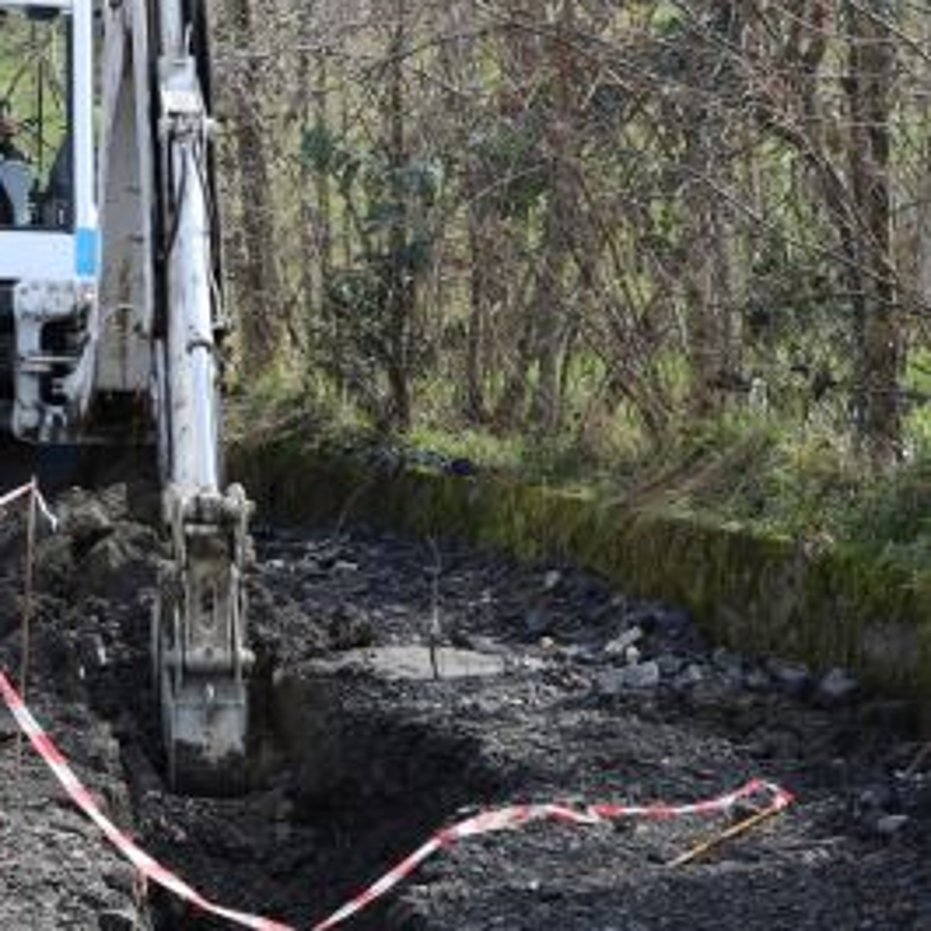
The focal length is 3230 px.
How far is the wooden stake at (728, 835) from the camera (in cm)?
928.1
